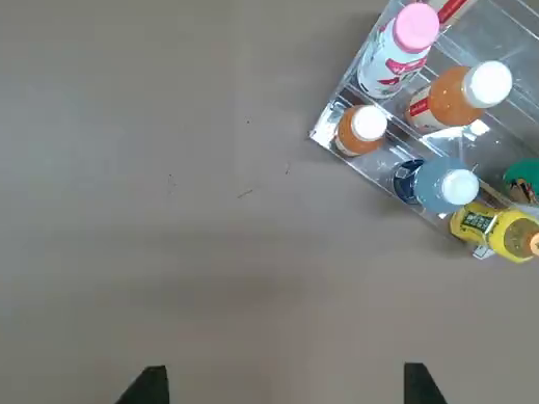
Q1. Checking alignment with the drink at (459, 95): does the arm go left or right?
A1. right

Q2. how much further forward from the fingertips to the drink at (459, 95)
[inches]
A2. 9.8 in

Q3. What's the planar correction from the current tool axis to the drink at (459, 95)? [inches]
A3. right by 5.9 in and up by 6.0 in

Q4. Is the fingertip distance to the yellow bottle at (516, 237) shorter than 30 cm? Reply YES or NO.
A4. NO

